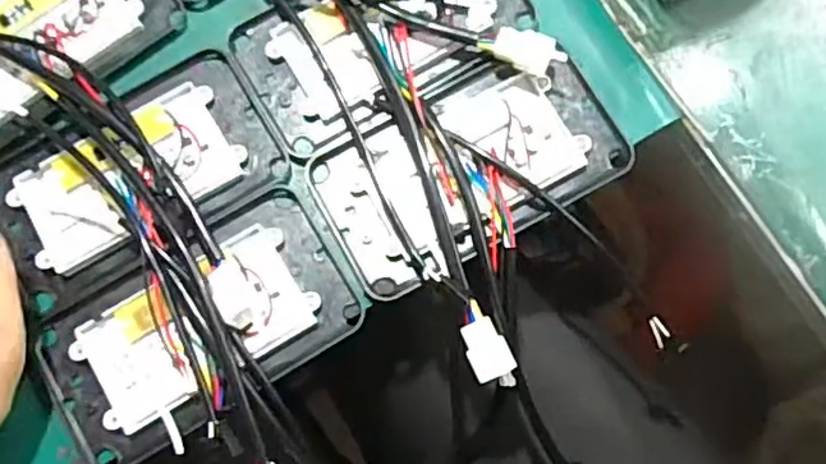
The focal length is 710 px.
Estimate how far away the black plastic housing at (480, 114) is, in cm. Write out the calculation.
Endpoints: (339, 241), (595, 99)
Physical size ≈ 15.2 cm
Size in pixels = √((595 - 339)² + (241 - 99)²) = 293 px
Depth = focal length · physical size / size in pixels = 710 · 15.2 / 293 = 36.8 cm
